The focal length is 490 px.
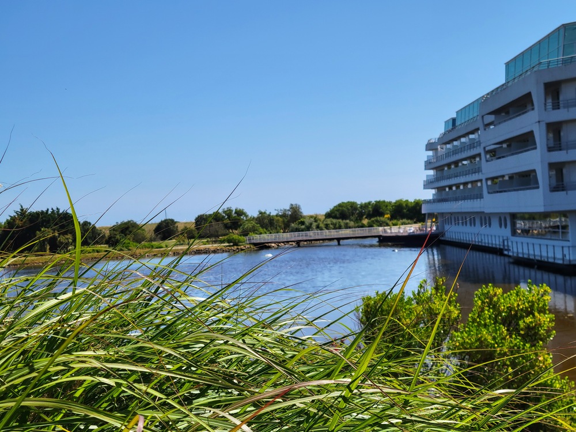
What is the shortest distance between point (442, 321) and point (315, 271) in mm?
23367

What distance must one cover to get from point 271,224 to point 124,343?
59.6 m

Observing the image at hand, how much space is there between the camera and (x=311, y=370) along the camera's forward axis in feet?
6.45

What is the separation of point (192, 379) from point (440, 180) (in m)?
51.3

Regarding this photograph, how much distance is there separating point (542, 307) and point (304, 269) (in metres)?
24.2

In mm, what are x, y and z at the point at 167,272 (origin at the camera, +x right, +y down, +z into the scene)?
(-564, 263, 2281)

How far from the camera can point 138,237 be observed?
3.43 metres

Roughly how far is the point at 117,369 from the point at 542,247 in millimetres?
28249

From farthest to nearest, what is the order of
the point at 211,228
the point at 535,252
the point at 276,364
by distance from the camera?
1. the point at 535,252
2. the point at 211,228
3. the point at 276,364

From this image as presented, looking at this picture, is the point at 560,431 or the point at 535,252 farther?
the point at 535,252

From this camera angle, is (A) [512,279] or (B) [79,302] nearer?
(B) [79,302]

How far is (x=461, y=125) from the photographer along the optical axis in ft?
140

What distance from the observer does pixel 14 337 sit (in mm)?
1645

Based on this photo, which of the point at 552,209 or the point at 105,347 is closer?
the point at 105,347

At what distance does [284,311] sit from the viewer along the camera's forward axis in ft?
7.93

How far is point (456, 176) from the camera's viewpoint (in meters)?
44.0

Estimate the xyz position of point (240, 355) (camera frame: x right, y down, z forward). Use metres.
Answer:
(-0.17, 0.50, 1.76)

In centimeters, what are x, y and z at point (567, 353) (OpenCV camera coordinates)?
(628, 309, 1095)

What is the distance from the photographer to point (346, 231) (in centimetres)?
5931

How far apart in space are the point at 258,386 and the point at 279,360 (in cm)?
13

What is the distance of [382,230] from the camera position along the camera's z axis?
5772 centimetres

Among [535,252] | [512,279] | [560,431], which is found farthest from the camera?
[535,252]

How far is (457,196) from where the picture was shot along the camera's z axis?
4366cm
